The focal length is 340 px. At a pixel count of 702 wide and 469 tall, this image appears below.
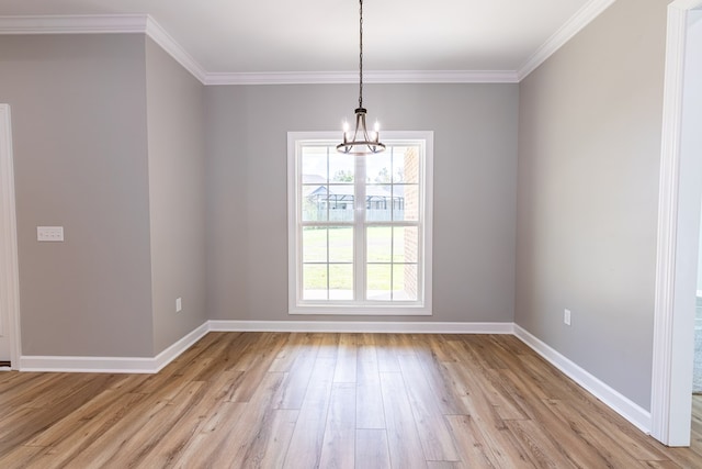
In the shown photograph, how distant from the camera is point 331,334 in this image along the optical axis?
387cm

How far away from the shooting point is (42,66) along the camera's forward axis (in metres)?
2.81

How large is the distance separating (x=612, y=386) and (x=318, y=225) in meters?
2.99

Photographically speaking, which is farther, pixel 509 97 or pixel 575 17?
pixel 509 97

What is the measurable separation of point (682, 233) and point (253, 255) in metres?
3.61

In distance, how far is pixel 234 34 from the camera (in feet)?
9.81

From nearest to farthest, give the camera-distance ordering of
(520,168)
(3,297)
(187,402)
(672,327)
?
(672,327) → (187,402) → (3,297) → (520,168)

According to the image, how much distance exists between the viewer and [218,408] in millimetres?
2365

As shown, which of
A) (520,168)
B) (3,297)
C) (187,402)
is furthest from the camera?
(520,168)

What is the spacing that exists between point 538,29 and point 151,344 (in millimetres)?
4260

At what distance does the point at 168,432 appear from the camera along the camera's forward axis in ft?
6.89

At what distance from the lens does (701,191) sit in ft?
6.31

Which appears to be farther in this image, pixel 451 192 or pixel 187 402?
pixel 451 192

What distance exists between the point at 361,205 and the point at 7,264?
3.28m

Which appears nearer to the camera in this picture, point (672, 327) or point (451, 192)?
point (672, 327)

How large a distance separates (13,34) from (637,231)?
493cm

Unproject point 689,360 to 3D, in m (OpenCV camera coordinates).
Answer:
(1.93, 0.72, 1.95)

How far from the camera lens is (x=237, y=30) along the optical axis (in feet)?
9.58

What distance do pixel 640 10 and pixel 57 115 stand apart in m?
4.33

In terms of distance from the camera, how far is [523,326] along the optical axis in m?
3.68

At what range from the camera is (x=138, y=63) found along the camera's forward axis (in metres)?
2.81

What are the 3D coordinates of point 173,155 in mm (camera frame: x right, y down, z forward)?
(-1685, -751, 3242)

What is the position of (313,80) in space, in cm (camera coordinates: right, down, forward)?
(-42, -171, 379)
